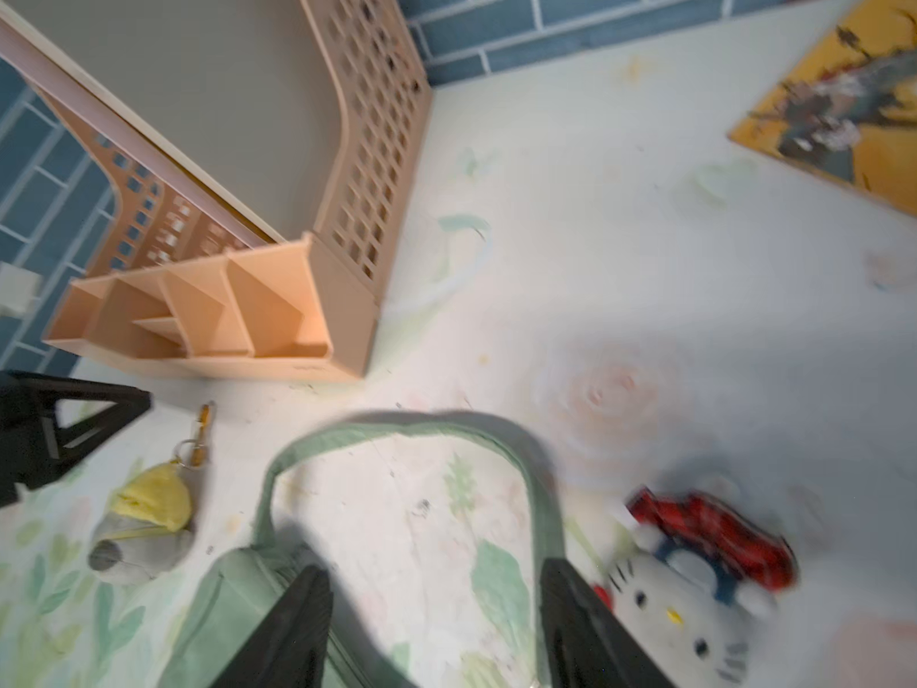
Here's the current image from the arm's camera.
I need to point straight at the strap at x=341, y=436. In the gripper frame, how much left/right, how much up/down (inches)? 2.6 inches to the left, then 3.9 inches down
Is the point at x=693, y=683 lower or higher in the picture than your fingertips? lower
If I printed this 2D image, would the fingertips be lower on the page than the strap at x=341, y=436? yes
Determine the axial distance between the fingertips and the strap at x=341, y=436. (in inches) 7.1 inches
